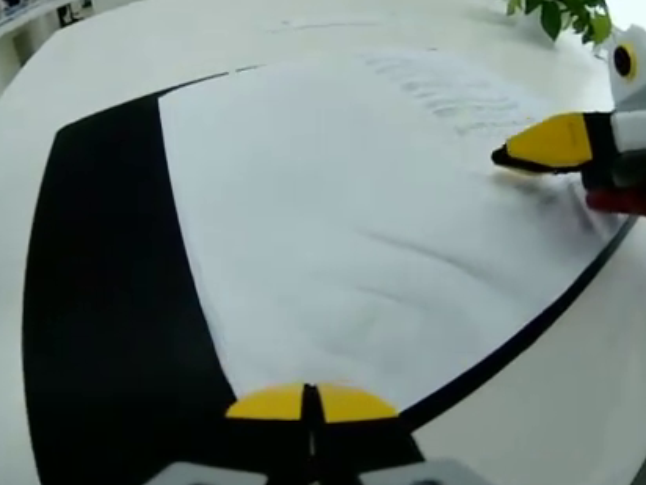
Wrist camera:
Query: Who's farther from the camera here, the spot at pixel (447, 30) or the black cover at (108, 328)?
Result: The spot at pixel (447, 30).
